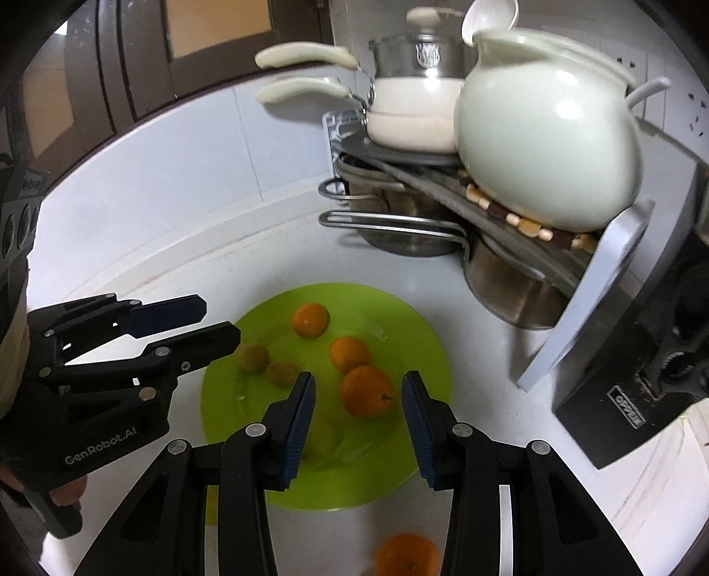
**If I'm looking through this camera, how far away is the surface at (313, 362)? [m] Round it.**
0.25

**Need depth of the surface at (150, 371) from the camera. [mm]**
83

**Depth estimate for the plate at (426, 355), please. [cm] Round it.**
23

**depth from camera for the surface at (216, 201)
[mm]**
378

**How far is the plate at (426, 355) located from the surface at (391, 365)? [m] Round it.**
0.03

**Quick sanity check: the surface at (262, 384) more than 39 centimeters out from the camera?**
no

